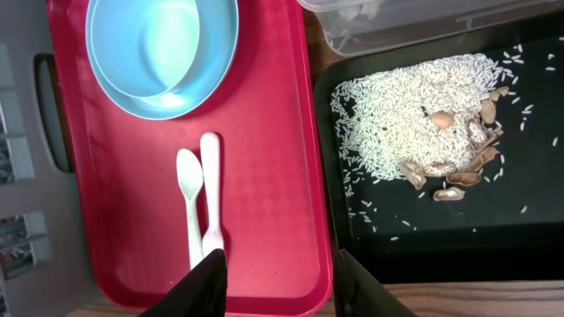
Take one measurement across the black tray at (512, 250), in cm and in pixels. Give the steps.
True span ~ 19.3 cm
Edge pixels: (438, 39), (445, 280)
Span in pixels = sqrt((445 - 438)**2 + (280 - 39)**2) = 241 px
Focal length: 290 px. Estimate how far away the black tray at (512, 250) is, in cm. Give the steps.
Depth = focal length * true span / span in pixels = 290 * 19.3 / 241 = 23.2 cm
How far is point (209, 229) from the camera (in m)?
0.315
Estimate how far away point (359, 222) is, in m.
0.274
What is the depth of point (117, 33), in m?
0.320
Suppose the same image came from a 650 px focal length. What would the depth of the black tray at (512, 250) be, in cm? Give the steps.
Depth = focal length * true span / span in pixels = 650 * 19.3 / 241 = 52.1 cm
